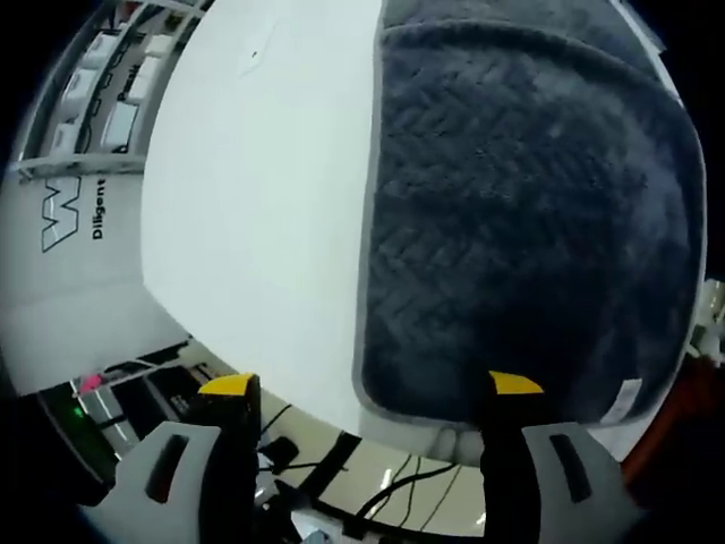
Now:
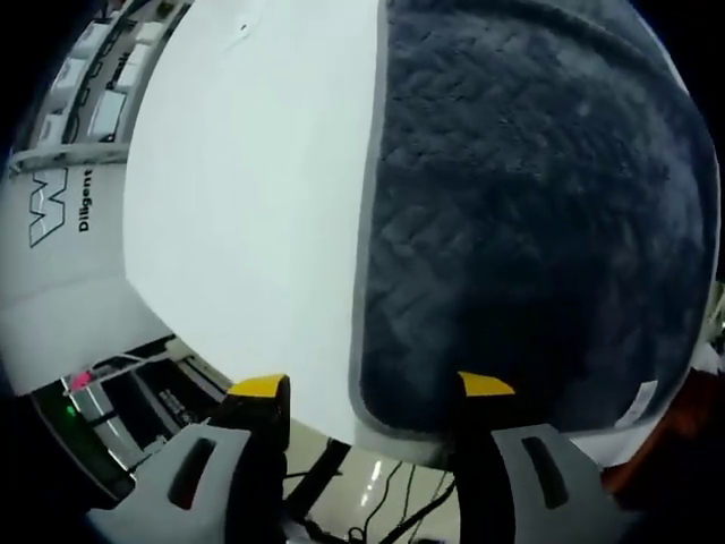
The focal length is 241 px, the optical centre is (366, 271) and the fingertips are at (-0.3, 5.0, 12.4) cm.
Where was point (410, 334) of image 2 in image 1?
[403, 334]
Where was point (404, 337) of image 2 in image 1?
[399, 336]
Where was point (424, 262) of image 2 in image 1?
[412, 274]
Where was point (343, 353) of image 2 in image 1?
[347, 348]
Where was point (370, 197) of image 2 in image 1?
[369, 221]
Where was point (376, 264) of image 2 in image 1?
[375, 274]
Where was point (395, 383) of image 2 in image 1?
[392, 375]
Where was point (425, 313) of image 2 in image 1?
[415, 315]
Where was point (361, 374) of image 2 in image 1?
[362, 367]
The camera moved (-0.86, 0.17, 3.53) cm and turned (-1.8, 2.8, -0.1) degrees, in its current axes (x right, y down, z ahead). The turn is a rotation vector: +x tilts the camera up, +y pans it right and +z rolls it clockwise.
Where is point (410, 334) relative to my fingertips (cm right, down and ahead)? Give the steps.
Match in image 1: (403, 334)
Lens distortion: small
Without the rotation = (403, 334) rotated by (1.8, -2.8, 0.1) degrees = (391, 326)
Disparity in x = 391 - 410 = -19 px
Pixels from centre = 391 - 366 = 25 px
Depth = (focal length * move right - pixels from centre * move ahead) / disparity = (241 * (-0.86) - 25 * 3.53) / (-19) = (-207.26 - 88.25) / (-19) = -295.51 / (-19) = 15.6 cm
Right of the camera ~ 2.9 cm
Down from the camera ~ 4.2 cm
Offset = (right, down, depth) - fingertips = (2.9, 4.2, 15.6) - (-0.3, 5.0, 12.4) = (3.2, -0.8, 3.2) cm
Between the fingers? no
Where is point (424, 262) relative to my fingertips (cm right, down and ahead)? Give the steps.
Match in image 1: (412, 274)
Lens distortion: small
Without the rotation = (412, 274) rotated by (1.8, -2.8, 0.1) degrees = (400, 267)
Disparity in x = 400 - 424 = -24 px
Pixels from centre = 400 - 366 = 34 px
Depth = (focal length * move right - pixels from centre * move ahead) / disparity = (241 * (-0.86) - 34 * 3.53) / (-24) = (-207.26 - 120.02) / (-24) = -327.28 / (-24) = 13.6 cm
Right of the camera = (x - centre x) * depth / focal length = (424 - 366) * 13.6 / 241 = 3.3 cm
Down from the camera = (y - centre y) * depth / focal length = (262 - 271) * 13.6 / 241 = -0.5 cm
Offset = (right, down, depth) - fingertips = (3.3, -0.5, 13.6) - (-0.3, 5.0, 12.4) = (3.6, -5.5, 1.2) cm
Between the fingers? no
